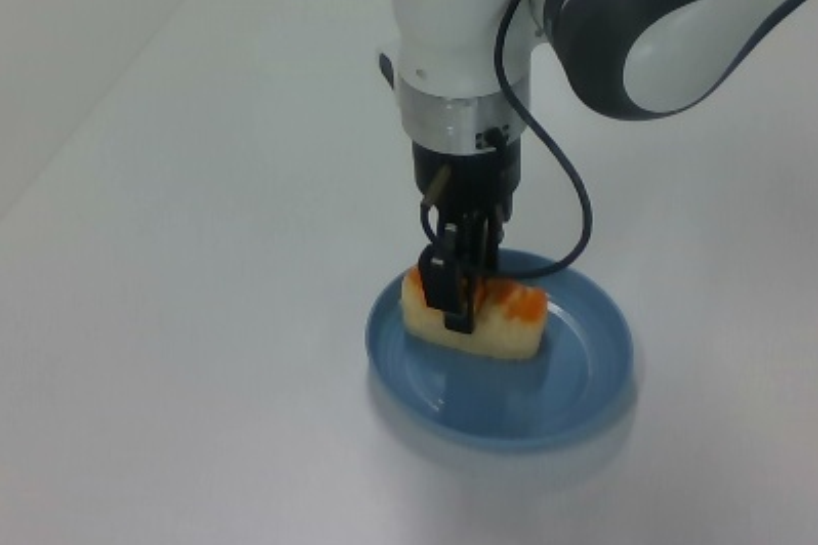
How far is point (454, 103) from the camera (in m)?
0.79
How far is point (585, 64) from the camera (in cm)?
70.5
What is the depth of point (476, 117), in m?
0.79
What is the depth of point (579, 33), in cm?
70.4
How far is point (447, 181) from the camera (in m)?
0.84
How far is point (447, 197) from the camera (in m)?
0.85
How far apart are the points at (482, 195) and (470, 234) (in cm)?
4.3
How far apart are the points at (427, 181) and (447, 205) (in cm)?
2.2
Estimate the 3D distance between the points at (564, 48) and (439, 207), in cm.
17.7
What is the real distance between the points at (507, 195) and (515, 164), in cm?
2.2
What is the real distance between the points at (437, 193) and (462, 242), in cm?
4.1
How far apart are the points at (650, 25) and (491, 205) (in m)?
0.21
